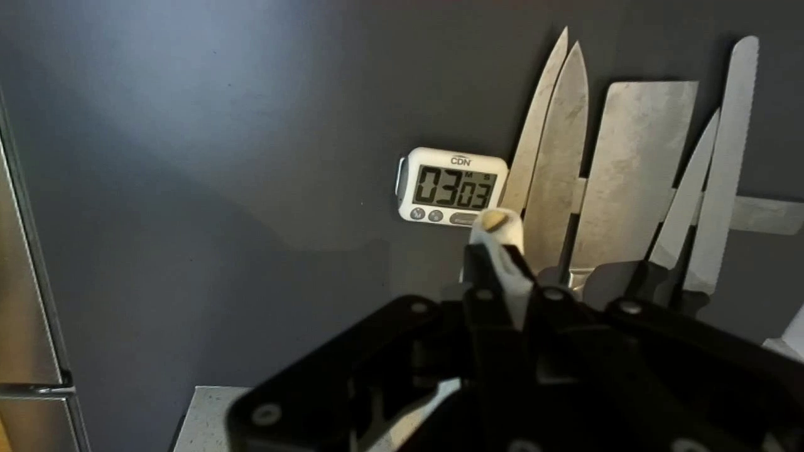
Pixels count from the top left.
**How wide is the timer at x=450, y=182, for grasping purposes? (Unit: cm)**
8.4 centimetres.

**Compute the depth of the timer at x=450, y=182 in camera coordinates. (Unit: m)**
0.361 metres.

